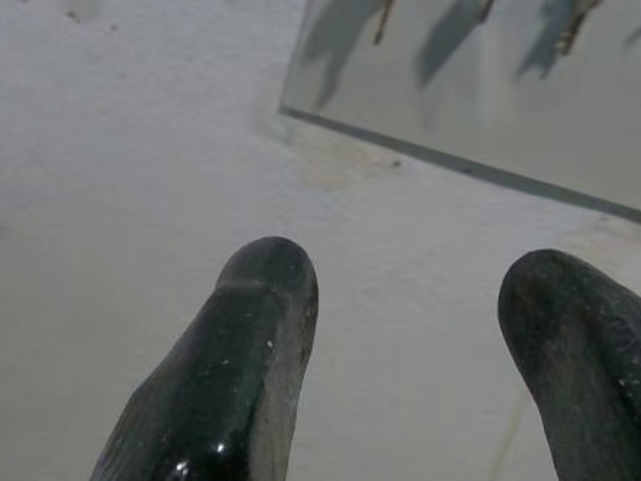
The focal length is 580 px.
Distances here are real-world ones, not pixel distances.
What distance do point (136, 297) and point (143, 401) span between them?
439 millimetres

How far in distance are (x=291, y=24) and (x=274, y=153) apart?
0.090 m

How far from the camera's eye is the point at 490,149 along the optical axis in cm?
40.3

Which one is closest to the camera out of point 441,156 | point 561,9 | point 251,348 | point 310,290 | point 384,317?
point 251,348

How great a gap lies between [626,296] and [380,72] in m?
0.331

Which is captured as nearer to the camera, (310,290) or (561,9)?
(310,290)

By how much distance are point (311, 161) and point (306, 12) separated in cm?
10.2

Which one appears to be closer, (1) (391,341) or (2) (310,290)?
(2) (310,290)

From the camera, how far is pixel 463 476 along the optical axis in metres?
0.549

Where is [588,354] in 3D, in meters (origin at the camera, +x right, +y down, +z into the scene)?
(0.034, 0.014, 0.072)

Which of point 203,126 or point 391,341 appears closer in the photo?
point 203,126

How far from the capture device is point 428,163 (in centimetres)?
41.4

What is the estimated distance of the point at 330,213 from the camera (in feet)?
1.436

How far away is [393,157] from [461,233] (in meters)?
0.080

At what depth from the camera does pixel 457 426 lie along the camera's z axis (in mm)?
523

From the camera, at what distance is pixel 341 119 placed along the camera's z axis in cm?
40.4

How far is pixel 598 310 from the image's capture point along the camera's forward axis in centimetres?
7.5

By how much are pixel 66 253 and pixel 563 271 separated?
449 mm

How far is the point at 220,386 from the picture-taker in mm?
63

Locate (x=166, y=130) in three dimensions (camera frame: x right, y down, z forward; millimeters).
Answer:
(-109, -79, 422)

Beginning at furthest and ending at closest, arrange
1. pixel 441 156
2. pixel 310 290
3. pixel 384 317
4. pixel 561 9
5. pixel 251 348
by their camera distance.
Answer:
pixel 384 317 → pixel 441 156 → pixel 561 9 → pixel 310 290 → pixel 251 348

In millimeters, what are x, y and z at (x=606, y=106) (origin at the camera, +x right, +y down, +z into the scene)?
(197, -93, 383)

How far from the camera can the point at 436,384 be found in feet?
1.654
